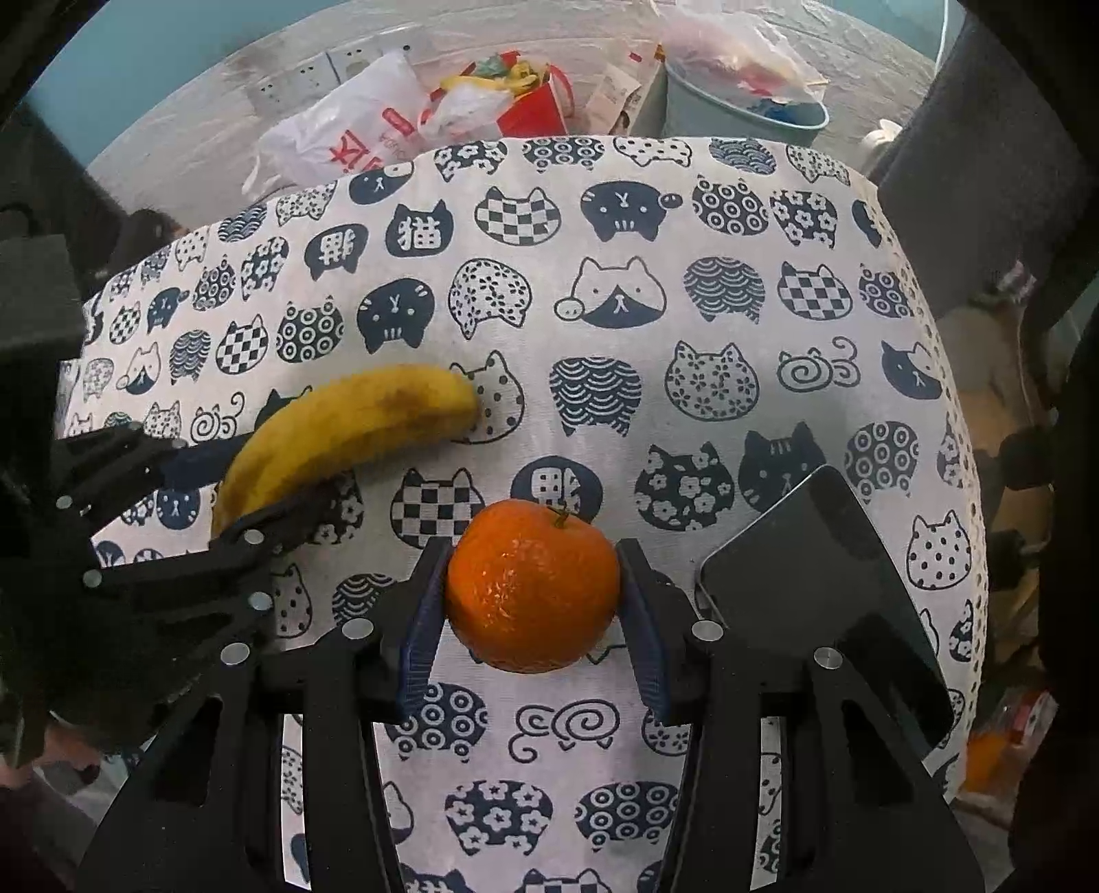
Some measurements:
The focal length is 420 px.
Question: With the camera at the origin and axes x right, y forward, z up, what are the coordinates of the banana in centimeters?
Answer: (-5.8, 14.6, 1.1)

